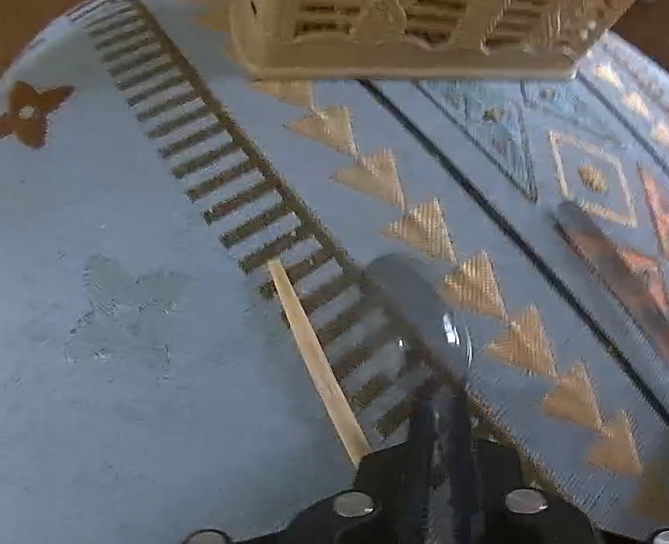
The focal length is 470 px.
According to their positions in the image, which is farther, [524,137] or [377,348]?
[524,137]

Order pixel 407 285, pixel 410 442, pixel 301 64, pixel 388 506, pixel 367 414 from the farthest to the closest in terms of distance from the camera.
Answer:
pixel 301 64 → pixel 407 285 → pixel 367 414 → pixel 410 442 → pixel 388 506

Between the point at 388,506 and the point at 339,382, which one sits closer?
the point at 388,506

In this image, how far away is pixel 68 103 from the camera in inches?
6.28

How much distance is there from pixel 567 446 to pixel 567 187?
0.374ft

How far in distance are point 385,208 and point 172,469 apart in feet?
0.358

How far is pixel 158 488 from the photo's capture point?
0.372 feet

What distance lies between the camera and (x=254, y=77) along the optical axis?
0.589ft

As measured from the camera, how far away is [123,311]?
0.435 ft

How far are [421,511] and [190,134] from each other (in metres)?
0.144

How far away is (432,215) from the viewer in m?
0.167

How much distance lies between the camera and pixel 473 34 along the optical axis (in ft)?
0.587

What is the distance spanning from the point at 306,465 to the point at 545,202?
5.52 inches

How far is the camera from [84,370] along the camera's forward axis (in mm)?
123

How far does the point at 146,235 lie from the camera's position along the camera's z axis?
0.472ft

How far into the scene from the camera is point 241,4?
0.578ft

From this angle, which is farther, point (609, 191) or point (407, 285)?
point (609, 191)

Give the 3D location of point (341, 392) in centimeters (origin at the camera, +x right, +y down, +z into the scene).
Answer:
(0.1, 3.5, 13.4)

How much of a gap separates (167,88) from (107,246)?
0.229ft

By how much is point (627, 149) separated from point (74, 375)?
26.8 cm

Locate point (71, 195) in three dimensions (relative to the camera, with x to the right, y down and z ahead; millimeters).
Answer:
(-93, -26, 144)

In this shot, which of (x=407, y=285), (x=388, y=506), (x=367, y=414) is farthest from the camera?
(x=407, y=285)

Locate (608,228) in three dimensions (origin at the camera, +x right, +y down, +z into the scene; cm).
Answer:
(12.0, -2.1, 18.4)
